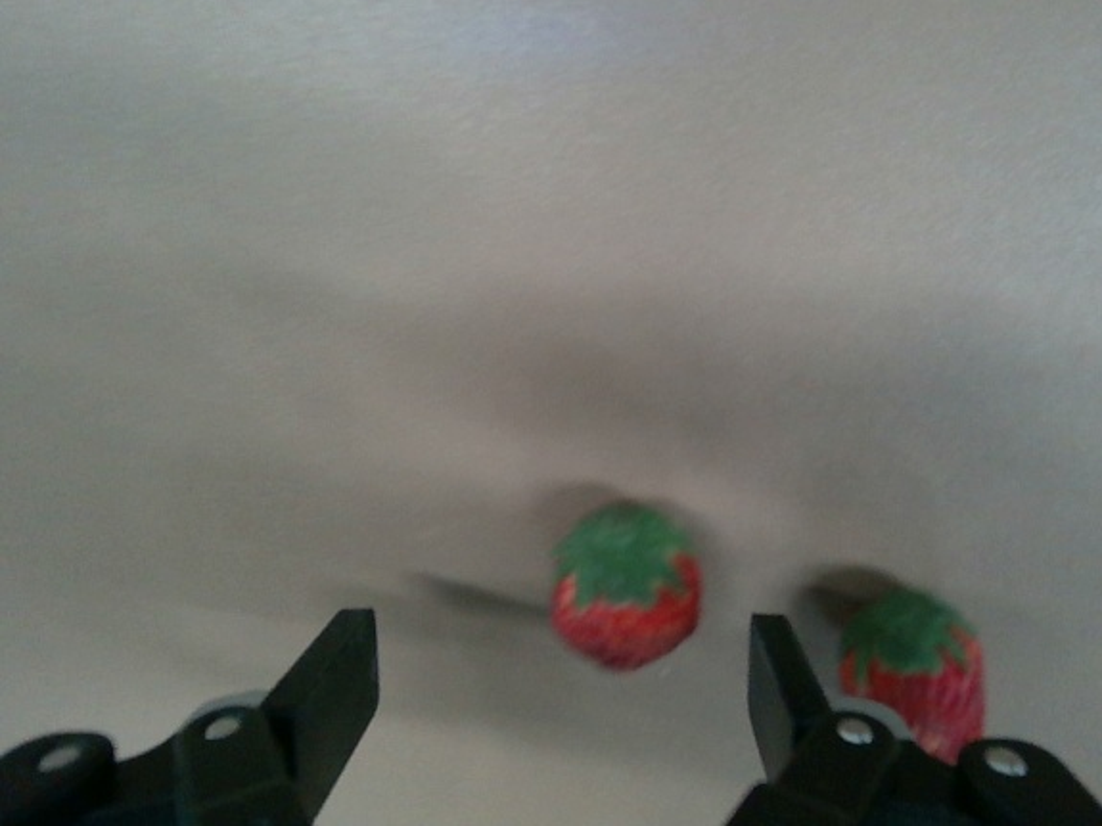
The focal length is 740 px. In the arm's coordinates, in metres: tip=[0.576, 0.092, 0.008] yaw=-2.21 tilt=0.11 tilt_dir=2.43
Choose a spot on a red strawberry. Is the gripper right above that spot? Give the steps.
Red strawberry: pixel (627, 587)
Spot straight below the gripper: (571, 612)
Offset right in the image ≈ 0.013 m
Offset up in the image ≈ 0.021 m
Image right, in the arm's axes = (cos(yaw), sin(yaw)) = (cos(-2.21), sin(-2.21)) = (-0.597, -0.803)
Image up, in the arm's axes = (-sin(yaw), cos(yaw)) = (0.803, -0.597)
Move = offset right * image right + offset up * image up = 0.013 * (-0.597, -0.803) + 0.021 * (0.803, -0.597) = (0.009, -0.023) m
New position = tip + move = (0.576, 0.092) + (0.009, -0.023) = (0.585, 0.069) m
Distance to move = sqrt(0.009^2 + (-0.023)^2) = 0.025 m
Lined up (within 0.02 m)? 0.025 >= 0.02, so no
